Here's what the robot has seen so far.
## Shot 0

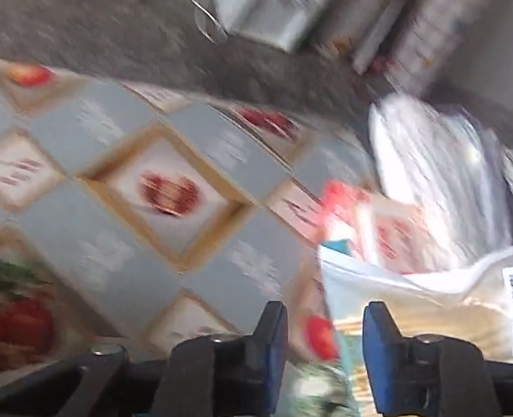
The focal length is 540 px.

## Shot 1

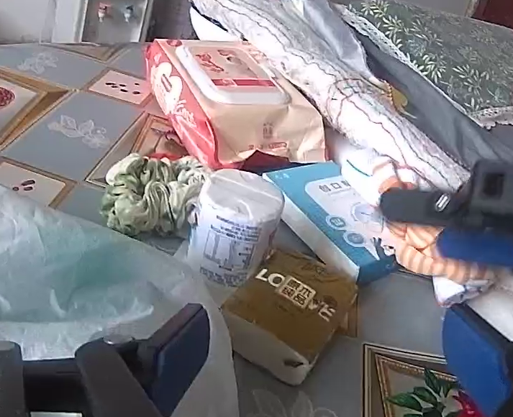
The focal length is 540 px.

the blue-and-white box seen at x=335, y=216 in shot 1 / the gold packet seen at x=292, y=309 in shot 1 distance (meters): 0.111
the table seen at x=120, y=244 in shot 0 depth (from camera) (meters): 0.438
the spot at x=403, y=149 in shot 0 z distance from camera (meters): 0.620
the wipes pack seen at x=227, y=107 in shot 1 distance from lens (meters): 0.414
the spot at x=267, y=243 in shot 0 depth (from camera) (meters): 0.520
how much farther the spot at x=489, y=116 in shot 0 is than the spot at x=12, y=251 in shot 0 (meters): 1.865
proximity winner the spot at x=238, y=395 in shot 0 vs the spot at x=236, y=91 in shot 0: spot at x=238, y=395 in shot 0
